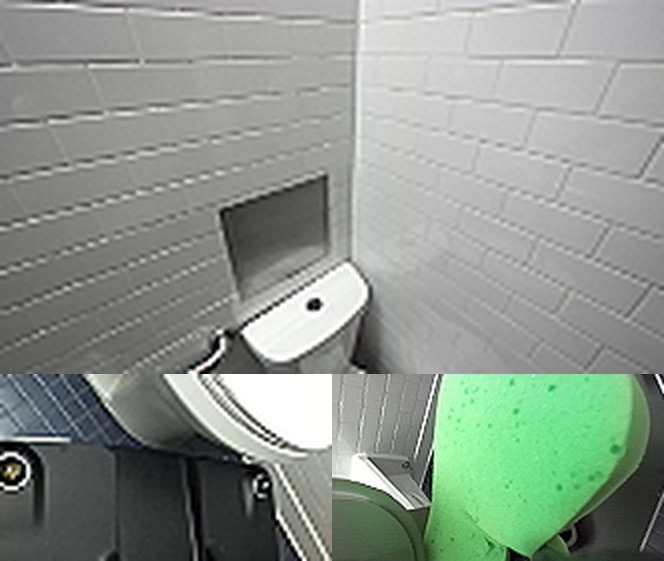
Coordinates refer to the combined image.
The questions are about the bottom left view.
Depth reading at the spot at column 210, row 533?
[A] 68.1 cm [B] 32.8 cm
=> A
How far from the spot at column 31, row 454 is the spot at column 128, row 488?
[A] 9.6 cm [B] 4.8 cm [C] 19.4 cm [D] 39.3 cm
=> C
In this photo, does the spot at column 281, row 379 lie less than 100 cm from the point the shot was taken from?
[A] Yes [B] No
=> A
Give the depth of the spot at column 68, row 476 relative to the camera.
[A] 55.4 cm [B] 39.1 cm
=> A
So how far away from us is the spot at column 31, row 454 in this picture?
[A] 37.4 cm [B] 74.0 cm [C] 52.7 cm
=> C
